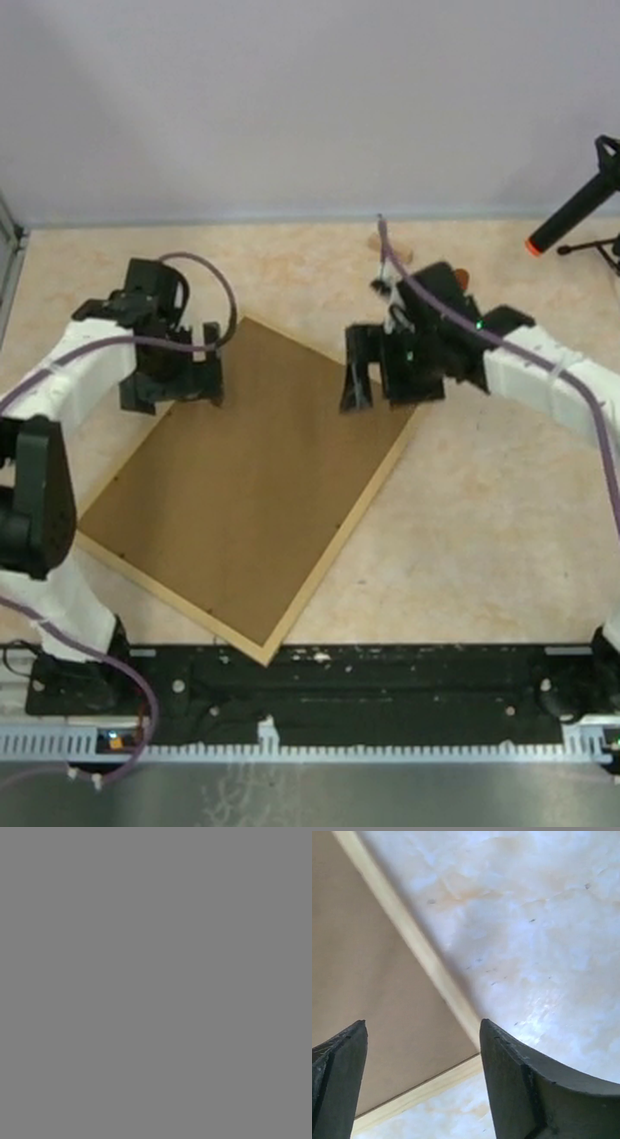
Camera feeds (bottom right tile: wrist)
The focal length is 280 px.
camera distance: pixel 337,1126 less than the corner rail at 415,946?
yes
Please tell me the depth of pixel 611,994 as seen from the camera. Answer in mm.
245 mm
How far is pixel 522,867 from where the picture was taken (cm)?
22.9 cm
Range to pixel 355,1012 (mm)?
264 mm
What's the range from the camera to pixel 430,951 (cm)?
24.5 cm
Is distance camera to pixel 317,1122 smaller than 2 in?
no
